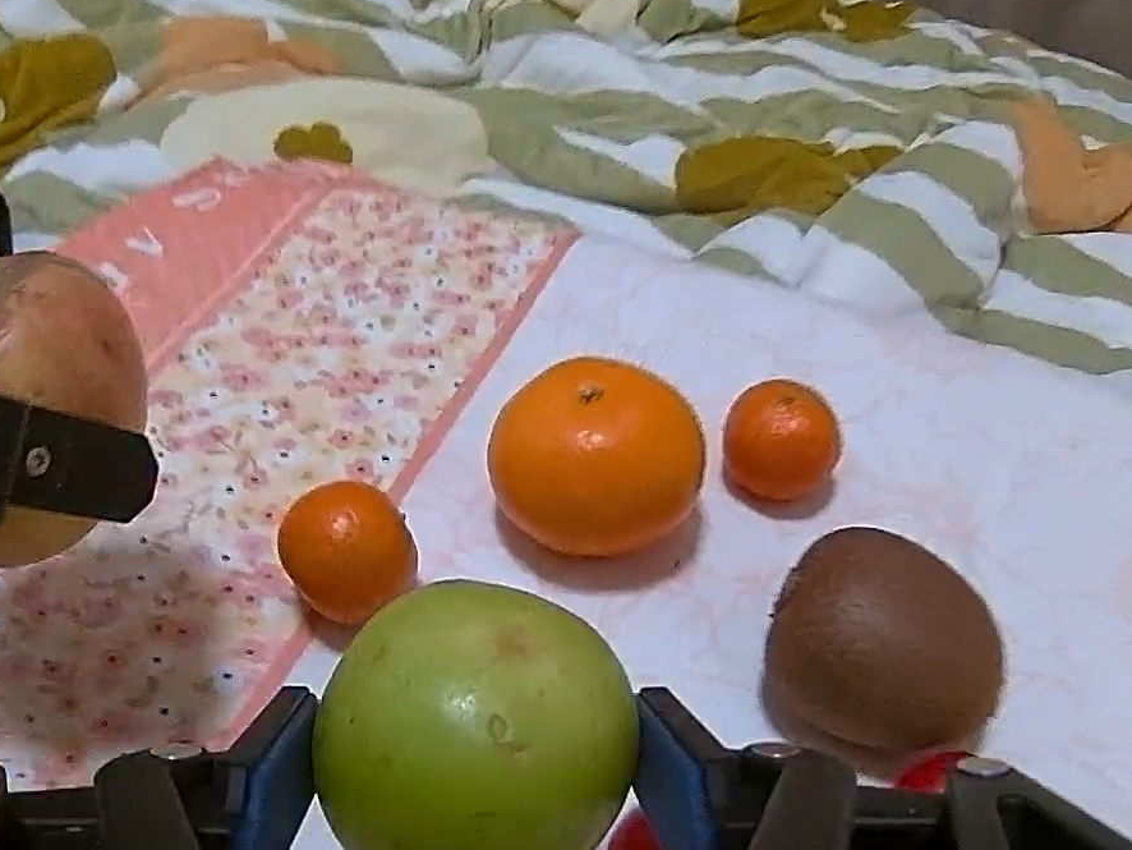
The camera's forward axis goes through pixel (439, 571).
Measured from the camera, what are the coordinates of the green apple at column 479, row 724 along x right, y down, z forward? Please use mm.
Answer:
(2, 29, 112)
